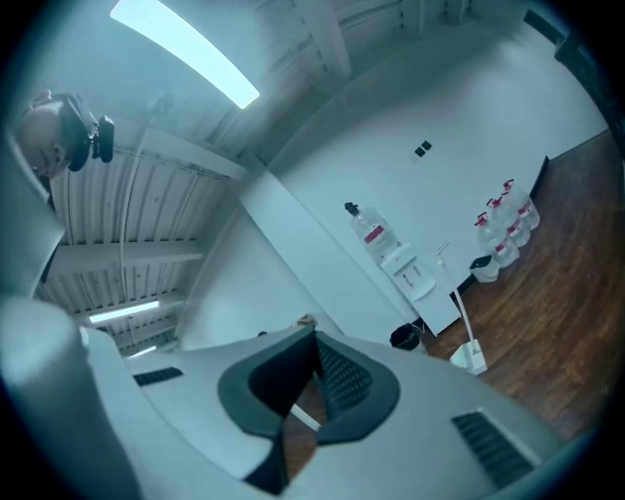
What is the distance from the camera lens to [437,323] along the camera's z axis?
3.332ft

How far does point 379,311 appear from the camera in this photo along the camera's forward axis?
1.262m

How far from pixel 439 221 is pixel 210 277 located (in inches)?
140.83

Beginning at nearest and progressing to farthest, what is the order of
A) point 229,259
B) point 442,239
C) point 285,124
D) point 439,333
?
point 439,333
point 442,239
point 285,124
point 229,259

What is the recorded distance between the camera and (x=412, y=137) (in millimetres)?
1209

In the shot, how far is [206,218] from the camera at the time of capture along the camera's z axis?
2236 millimetres

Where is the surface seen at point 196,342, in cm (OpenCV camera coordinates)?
(-324.9, 260.0, 321.0)

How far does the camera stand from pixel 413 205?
1.295 meters

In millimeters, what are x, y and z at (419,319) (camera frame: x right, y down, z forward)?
(1136, 743, 1315)

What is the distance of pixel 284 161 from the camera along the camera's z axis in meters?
1.783

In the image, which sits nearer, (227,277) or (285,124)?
(285,124)

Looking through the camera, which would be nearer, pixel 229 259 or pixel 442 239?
pixel 442 239

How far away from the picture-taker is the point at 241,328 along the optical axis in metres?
2.326

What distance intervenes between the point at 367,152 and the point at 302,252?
1306 millimetres

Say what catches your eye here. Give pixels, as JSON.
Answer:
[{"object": "dustpan", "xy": [471, 355]}]

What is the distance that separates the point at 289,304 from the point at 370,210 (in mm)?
1497

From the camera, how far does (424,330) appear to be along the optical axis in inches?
47.87

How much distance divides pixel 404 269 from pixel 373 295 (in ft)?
1.181
